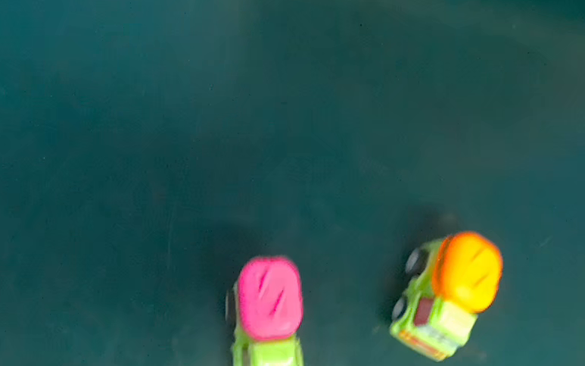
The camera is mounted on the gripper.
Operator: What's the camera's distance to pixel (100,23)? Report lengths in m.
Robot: 0.247 m
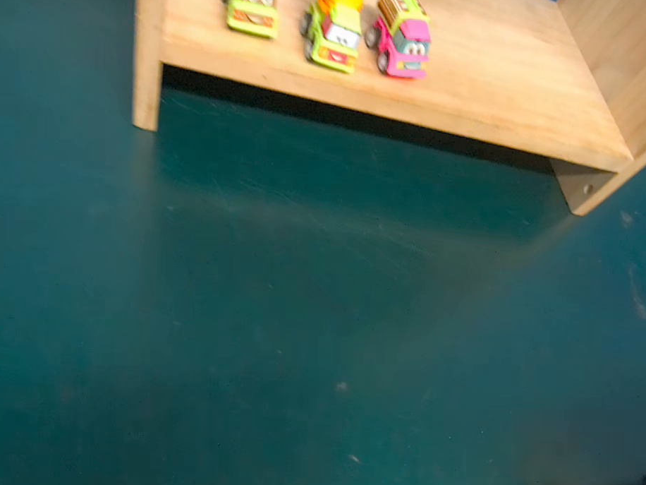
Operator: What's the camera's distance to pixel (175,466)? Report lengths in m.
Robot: 0.213 m
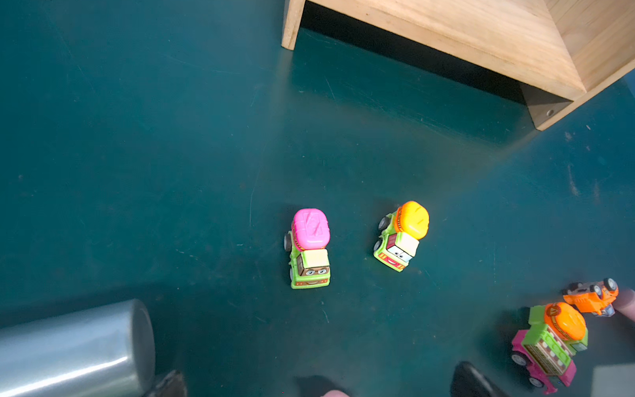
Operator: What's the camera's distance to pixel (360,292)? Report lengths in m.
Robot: 0.212 m
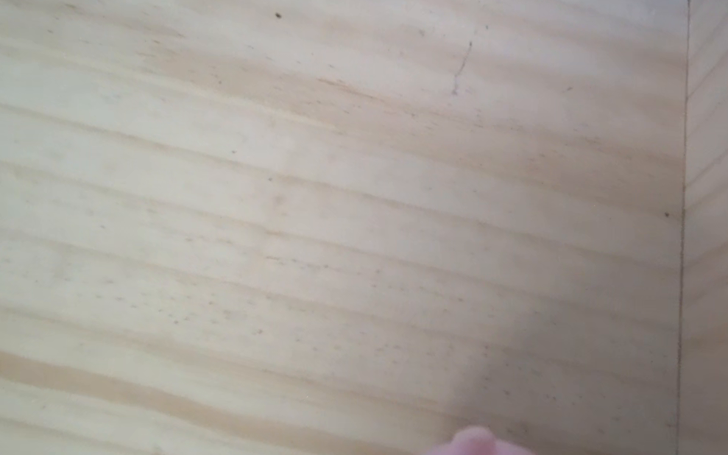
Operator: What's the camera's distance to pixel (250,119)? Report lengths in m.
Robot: 0.141 m
